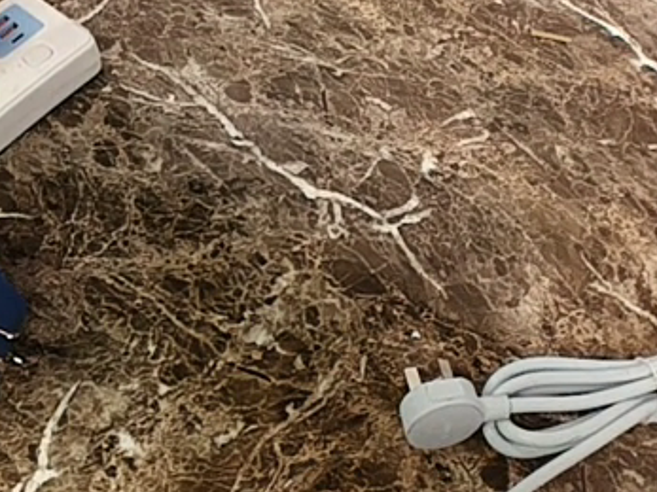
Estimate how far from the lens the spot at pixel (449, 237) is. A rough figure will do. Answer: 34 cm
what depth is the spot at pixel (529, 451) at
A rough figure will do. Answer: 28 cm
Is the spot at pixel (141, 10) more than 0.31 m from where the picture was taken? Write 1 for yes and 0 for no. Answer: 1
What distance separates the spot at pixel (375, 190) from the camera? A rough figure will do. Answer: 35 cm
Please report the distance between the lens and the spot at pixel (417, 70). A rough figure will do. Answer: 39 cm
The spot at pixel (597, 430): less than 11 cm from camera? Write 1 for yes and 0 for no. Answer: 0
